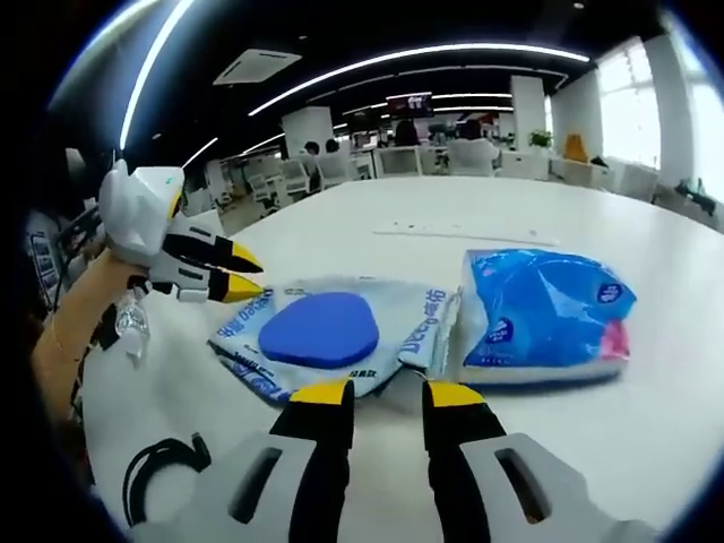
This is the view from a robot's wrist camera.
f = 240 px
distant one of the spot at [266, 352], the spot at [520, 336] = spot at [266, 352]
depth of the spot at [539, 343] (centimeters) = 11.6
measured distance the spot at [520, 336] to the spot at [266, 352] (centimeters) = 18.3
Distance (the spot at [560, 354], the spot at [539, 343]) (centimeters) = 1.8
